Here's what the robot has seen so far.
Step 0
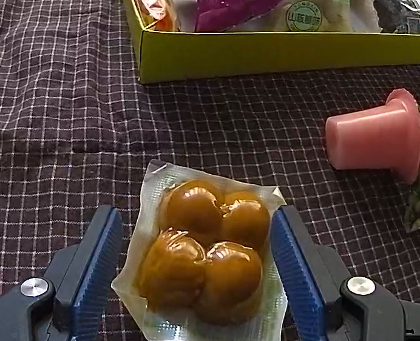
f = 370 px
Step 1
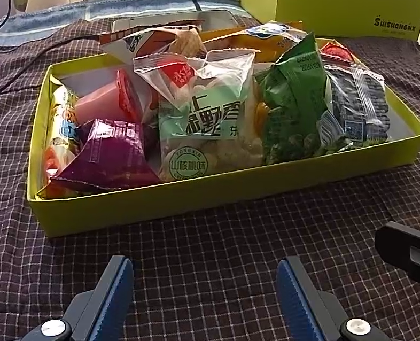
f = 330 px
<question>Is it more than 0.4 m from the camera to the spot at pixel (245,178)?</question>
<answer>no</answer>
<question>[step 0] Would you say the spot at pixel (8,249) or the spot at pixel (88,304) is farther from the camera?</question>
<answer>the spot at pixel (8,249)</answer>
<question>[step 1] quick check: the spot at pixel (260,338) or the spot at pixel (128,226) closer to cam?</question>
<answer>the spot at pixel (260,338)</answer>
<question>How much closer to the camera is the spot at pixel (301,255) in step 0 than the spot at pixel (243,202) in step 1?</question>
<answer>0.104 m</answer>
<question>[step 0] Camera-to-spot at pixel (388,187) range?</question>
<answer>approximately 0.180 m</answer>
